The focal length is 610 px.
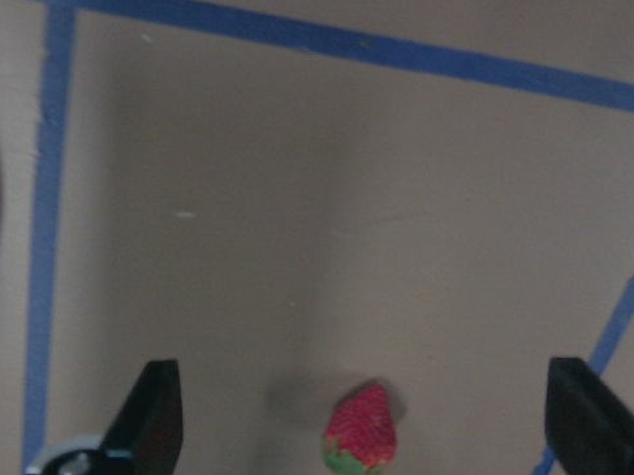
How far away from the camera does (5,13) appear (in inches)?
7.83

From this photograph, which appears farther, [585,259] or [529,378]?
[529,378]

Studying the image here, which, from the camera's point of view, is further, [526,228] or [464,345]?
[464,345]

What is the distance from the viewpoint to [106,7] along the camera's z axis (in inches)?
7.86

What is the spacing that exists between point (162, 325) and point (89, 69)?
4.19 inches

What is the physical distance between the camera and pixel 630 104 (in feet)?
0.730

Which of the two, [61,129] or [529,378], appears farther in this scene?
[529,378]

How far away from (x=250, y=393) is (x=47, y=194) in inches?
4.73

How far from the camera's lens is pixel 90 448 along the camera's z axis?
108 mm

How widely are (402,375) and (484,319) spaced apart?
4.4 cm

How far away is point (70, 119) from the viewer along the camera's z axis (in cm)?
21.5

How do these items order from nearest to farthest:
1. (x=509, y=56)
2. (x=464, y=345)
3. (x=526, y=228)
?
(x=509, y=56) < (x=526, y=228) < (x=464, y=345)

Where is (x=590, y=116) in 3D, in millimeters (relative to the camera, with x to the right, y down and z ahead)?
(101, -45, 224)

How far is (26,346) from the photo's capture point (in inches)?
10.05

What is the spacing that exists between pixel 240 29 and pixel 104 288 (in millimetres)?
116

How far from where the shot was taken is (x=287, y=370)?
26.8 cm

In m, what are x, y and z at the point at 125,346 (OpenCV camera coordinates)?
(-0.081, 0.046, 0.258)

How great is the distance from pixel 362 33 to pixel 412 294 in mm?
108

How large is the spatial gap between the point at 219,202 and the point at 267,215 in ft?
0.062

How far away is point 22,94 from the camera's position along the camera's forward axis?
21.0cm

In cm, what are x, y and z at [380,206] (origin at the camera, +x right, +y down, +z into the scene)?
(2.5, -1.2, 23.6)

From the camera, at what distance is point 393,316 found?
258 millimetres

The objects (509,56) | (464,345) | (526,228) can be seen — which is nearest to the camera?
(509,56)
